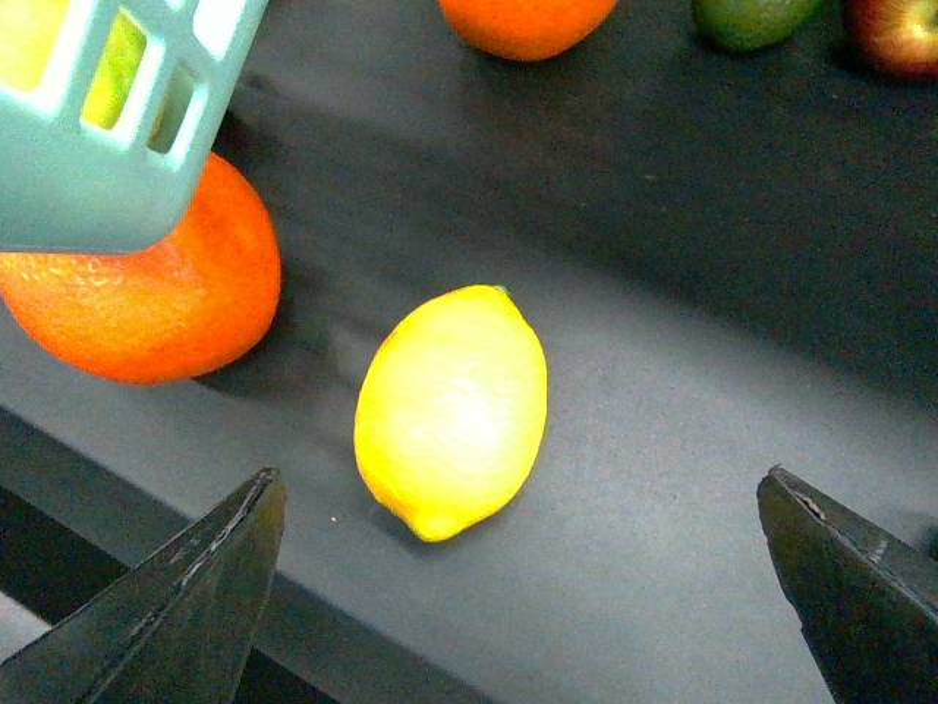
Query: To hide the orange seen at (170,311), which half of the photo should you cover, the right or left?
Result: left
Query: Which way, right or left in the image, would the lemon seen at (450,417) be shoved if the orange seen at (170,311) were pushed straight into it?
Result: right
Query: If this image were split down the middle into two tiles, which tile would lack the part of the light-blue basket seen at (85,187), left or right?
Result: right
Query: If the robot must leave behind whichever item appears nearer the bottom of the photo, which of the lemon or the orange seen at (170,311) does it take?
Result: the orange
